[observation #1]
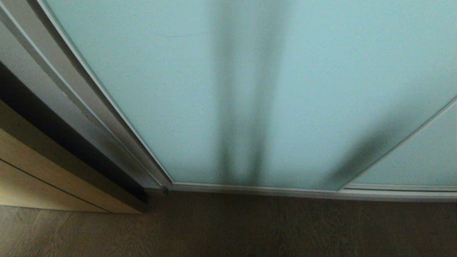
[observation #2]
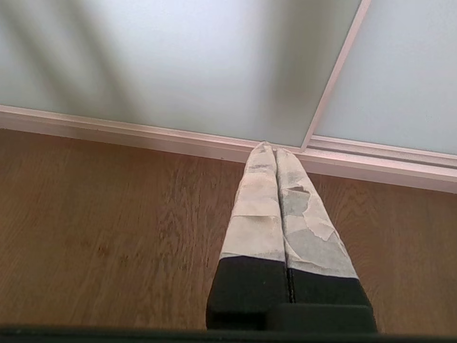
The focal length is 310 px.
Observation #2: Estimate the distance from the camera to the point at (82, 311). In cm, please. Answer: 65.0 centimeters
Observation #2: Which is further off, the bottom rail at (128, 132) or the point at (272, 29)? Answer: The bottom rail at (128, 132)
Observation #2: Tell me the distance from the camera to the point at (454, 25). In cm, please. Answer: 38.2 centimeters
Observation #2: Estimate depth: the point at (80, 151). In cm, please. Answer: 81.3 centimeters
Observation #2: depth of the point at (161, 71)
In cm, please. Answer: 56.1 centimeters
